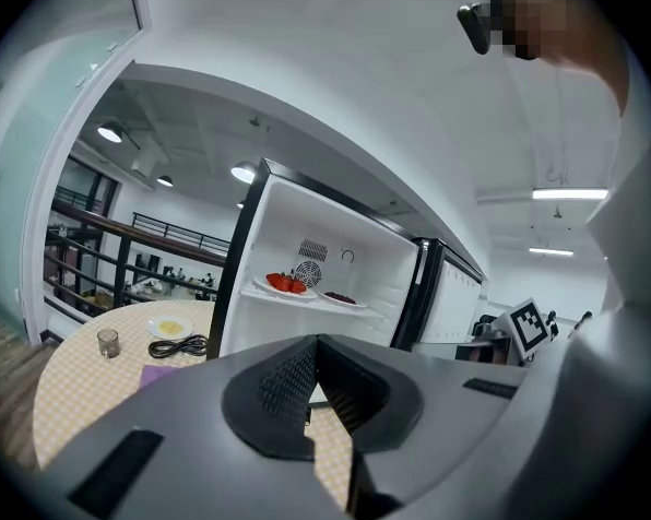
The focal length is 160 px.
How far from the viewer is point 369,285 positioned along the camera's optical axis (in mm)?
463

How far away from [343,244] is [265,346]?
0.40 m

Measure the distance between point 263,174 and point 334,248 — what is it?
290mm

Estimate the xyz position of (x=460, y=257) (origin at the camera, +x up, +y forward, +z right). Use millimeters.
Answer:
(4, 348, 337)

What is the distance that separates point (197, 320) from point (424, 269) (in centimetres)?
69.0

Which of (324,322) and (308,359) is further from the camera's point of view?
(324,322)

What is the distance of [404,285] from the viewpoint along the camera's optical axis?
1.176 ft

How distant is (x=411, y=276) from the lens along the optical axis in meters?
0.35

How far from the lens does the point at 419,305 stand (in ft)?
1.06

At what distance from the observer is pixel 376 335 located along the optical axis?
0.39 meters

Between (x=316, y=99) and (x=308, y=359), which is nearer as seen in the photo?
(x=308, y=359)

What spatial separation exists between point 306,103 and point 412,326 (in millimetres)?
1343

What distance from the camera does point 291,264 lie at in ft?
1.32

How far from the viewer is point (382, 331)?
378mm

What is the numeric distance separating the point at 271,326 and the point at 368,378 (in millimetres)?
395

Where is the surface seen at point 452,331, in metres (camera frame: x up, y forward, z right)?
(-0.197, 0.369, 0.346)

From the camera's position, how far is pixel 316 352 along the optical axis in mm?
99

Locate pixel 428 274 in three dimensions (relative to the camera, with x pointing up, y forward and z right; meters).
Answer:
(-0.033, 0.323, 0.222)

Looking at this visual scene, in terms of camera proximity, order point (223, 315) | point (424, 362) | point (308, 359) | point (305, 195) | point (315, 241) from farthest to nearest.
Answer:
point (315, 241)
point (305, 195)
point (223, 315)
point (308, 359)
point (424, 362)

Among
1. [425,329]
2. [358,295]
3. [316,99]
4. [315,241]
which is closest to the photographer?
[425,329]

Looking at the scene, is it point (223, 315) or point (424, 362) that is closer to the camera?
point (424, 362)

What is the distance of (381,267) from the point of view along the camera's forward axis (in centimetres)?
43.5

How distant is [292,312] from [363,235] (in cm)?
27.3
